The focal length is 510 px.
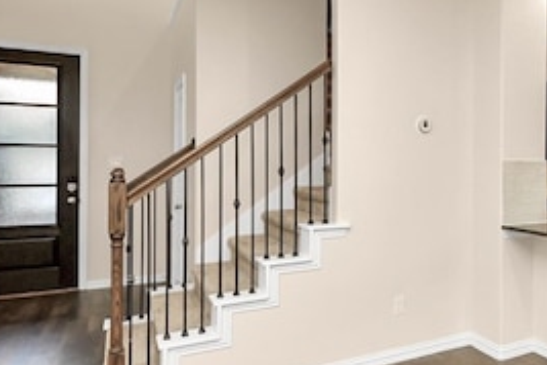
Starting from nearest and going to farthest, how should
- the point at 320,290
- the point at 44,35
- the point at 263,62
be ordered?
1. the point at 320,290
2. the point at 263,62
3. the point at 44,35

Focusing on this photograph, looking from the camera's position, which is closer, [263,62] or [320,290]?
[320,290]

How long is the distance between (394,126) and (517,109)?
0.86 m

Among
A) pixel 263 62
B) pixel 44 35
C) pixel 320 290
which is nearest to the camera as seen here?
pixel 320 290

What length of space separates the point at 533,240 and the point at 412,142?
111 centimetres

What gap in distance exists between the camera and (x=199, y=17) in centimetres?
427

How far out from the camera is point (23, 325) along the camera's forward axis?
4823mm

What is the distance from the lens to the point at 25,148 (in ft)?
19.1

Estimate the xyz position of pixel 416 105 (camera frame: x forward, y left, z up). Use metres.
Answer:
(3.34, -1.00, 0.53)

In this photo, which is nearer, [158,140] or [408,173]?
[408,173]

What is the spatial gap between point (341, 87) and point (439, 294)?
159cm

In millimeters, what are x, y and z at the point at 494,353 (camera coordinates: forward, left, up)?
(3247, -1505, -1157)

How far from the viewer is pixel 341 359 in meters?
3.25

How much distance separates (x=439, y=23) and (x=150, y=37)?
3630 mm

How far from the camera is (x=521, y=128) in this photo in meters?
3.20

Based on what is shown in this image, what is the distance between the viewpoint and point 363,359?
10.8 ft

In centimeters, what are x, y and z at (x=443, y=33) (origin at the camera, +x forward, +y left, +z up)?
(337, -121, 105)

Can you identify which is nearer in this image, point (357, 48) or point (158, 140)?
point (357, 48)

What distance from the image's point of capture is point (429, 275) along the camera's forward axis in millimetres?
3428

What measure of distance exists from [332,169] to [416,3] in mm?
1285

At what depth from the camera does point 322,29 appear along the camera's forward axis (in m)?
4.60

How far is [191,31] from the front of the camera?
4590mm

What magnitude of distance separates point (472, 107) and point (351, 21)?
1070 mm
